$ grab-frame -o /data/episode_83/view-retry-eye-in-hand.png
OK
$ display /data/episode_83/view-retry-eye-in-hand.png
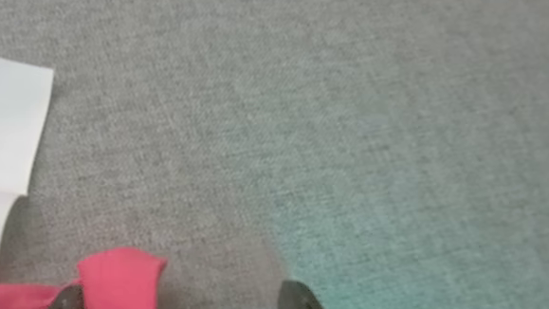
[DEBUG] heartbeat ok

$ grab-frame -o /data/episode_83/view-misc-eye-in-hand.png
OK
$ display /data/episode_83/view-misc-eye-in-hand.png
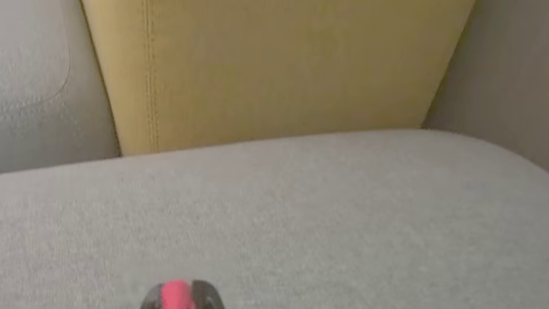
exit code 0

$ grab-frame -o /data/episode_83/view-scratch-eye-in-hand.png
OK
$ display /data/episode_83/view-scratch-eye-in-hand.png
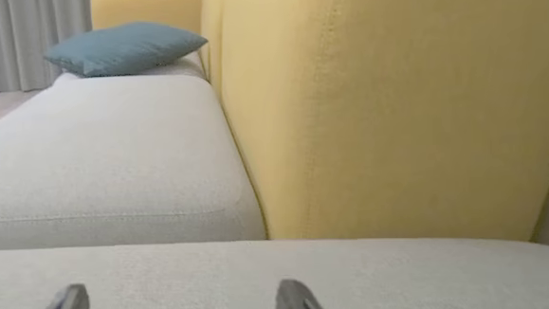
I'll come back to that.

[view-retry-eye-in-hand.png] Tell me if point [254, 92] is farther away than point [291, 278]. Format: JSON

{"value": true}

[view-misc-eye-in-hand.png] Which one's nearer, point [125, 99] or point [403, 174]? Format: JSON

{"value": "point [403, 174]"}

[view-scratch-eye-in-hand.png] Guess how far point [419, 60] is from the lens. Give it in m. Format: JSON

{"value_m": 0.528}

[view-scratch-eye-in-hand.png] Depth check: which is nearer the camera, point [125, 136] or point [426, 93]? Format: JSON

{"value": "point [426, 93]"}

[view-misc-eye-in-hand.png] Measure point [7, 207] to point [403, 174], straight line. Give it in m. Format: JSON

{"value_m": 0.244}

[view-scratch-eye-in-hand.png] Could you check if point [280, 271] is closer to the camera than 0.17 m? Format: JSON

{"value": false}

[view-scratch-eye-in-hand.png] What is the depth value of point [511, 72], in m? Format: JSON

{"value_m": 0.547}

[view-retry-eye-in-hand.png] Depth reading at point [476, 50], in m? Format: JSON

{"value_m": 0.155}

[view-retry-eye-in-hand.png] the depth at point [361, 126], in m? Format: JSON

{"value_m": 0.132}

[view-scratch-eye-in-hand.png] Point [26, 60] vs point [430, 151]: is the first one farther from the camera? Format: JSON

{"value": true}

